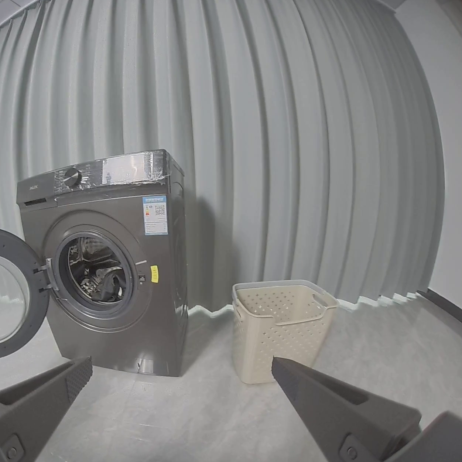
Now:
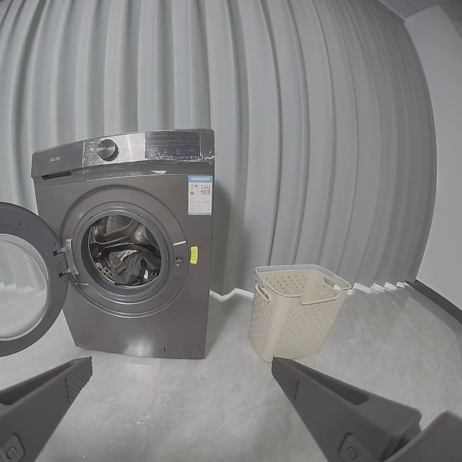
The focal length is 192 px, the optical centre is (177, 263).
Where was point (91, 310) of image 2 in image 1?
[71, 323]
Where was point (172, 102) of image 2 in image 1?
[155, 121]
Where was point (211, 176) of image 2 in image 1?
[165, 195]
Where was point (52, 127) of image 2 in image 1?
[47, 151]
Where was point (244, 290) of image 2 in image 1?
[236, 306]
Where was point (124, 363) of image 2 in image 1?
[102, 376]
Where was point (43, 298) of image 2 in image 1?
[22, 311]
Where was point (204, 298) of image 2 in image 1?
[172, 316]
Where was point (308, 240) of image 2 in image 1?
[302, 253]
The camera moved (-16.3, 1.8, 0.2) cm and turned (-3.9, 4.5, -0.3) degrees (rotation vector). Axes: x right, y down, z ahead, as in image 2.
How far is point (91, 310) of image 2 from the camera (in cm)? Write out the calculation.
Match in image 1: (71, 323)
Lens distortion: too large to triangulate
Estimated depth ≈ 69.6 cm
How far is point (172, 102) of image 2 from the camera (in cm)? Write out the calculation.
Match in image 1: (155, 121)
Lens distortion: too large to triangulate
Estimated depth ≈ 84.5 cm
